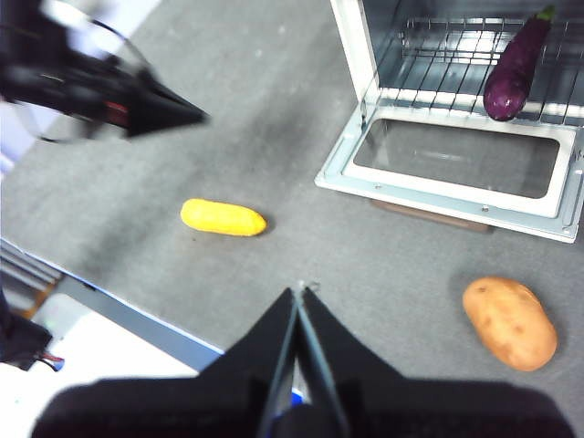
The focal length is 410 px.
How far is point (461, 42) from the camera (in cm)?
57.6
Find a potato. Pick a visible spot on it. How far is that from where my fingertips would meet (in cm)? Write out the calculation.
Where the fingertips would meet: pixel (298, 297), depth ≈ 13.4 cm
Potato: pixel (510, 321), depth ≈ 36.2 cm
Forward = object depth − fingertip depth = 36.2 − 13.4 = 22.8 cm
Right of the fingertips ≈ 18.5 cm
Down from the fingertips ≈ 6.5 cm
Total distance = √(forward² + right² + down²) = √(22.8² + 18.5² + 6.5²) = 30.1 cm
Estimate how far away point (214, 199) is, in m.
0.630
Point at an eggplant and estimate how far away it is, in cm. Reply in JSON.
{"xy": [513, 67], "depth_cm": 42.7}
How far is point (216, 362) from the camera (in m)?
0.085
